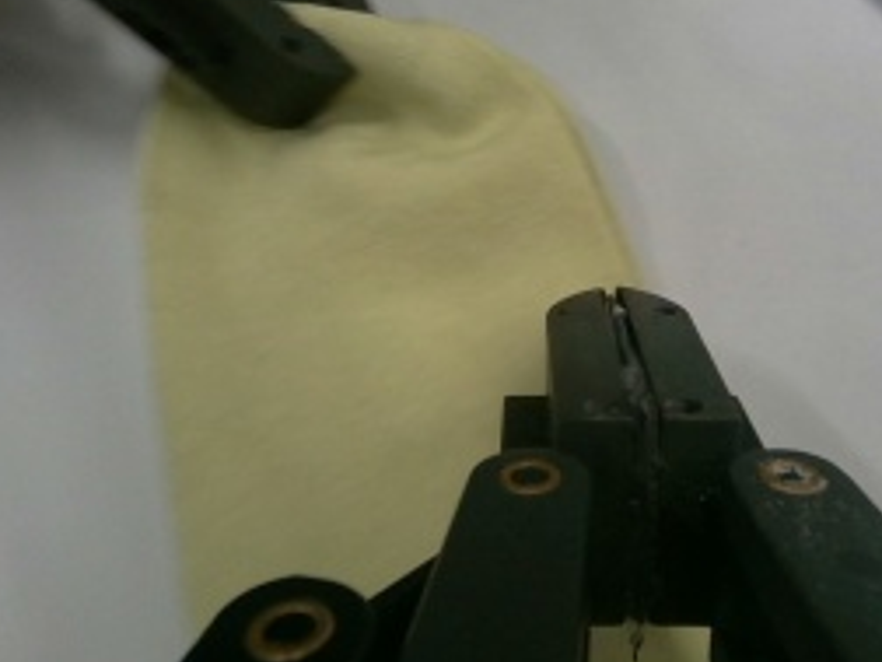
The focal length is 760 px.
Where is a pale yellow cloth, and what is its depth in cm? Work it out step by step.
Position in the image: (372, 239)
Endpoints: (154, 332), (632, 265)
Apparent size = √((632 − 154)² + (332 − 265)²) = 483 px
Physical size ≈ 7.9 cm
Depth = focal length × physical size ÷ apparent size = 760 × 7.9 ÷ 483 = 12.4 cm
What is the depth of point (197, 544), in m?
0.101
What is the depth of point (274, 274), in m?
0.121
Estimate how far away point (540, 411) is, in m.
0.086
